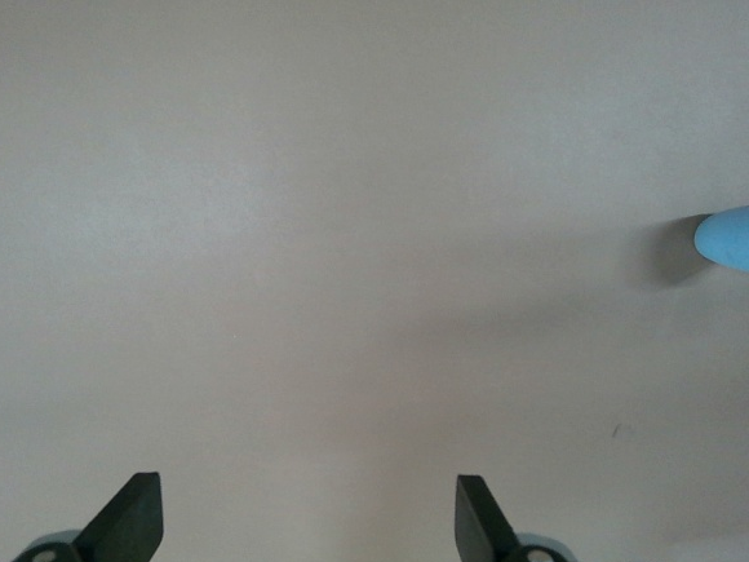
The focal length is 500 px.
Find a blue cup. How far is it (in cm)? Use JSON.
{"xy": [728, 242], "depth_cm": 52.5}
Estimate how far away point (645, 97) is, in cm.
56.1
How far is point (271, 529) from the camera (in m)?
0.661
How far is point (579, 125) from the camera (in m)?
0.567
